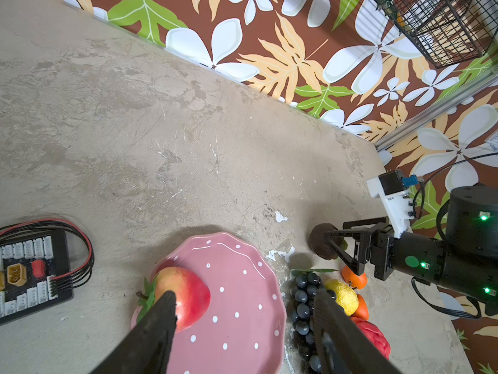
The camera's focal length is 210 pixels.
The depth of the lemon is 33.6 cm.
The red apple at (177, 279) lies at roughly 21.3 cm from the camera.
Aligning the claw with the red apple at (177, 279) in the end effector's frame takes 6.9 cm left and 8.8 cm down.
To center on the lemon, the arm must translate right.
